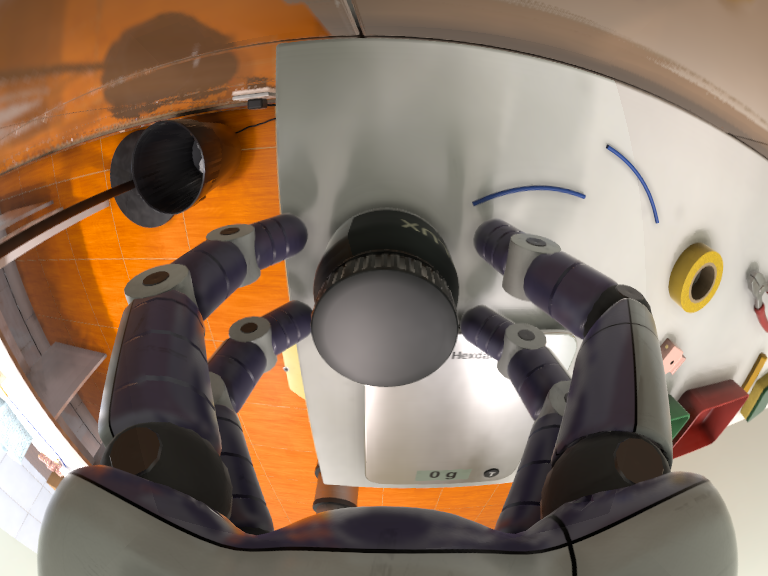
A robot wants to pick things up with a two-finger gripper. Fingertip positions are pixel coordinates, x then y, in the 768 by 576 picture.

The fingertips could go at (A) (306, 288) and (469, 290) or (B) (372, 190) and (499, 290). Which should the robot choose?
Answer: A

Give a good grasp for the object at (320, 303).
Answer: [[304, 290], [470, 297]]

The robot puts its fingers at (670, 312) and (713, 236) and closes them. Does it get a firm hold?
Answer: Yes

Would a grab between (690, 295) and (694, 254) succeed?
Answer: No

